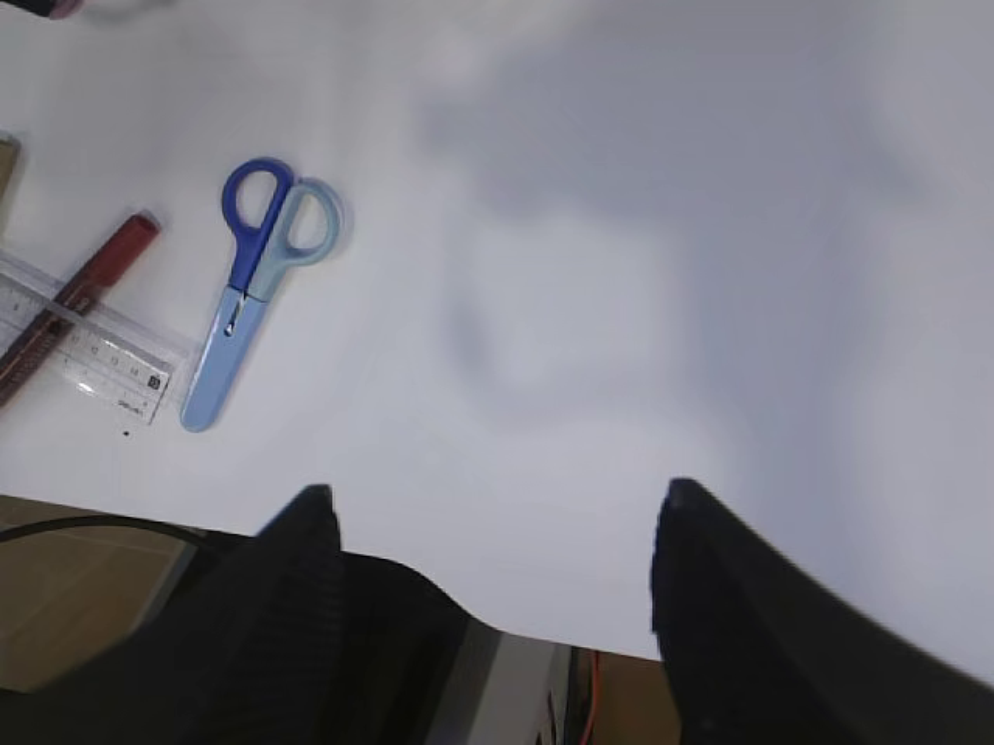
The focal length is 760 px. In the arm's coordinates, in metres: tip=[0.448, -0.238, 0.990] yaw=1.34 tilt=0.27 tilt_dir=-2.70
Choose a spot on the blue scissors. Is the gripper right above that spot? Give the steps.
Blue scissors: pixel (247, 287)
Spot straight below the gripper: (566, 305)
Offset right in the picture ≈ -0.134 m
Offset up in the picture ≈ 0.005 m
Picture right, in the arm's axes = (cos(yaw), sin(yaw)) = (cos(1.34), sin(1.34)) = (0.229, 0.973)
Picture up, in the arm's axes = (-sin(yaw), cos(yaw)) = (-0.973, 0.229)
Move = offset right * picture right + offset up * picture up = -0.134 * (0.229, 0.973) + 0.005 * (-0.973, 0.229) = (-0.036, -0.129) m
Target = tip + move = (0.448, -0.238) + (-0.036, -0.129) = (0.412, -0.367) m
Length of the move = sqrt((-0.036)^2 + (-0.129)^2) = 0.134 m
Lined up (within 0.02 m)? 0.134 >= 0.02, so no
